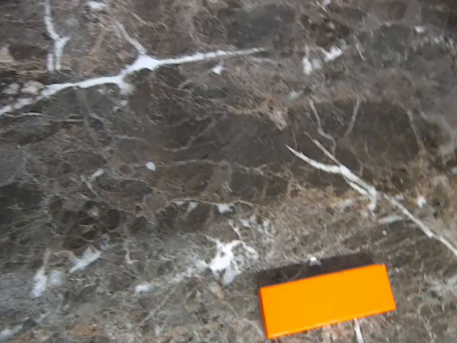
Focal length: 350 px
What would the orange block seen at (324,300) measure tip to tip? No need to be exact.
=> 88 millimetres
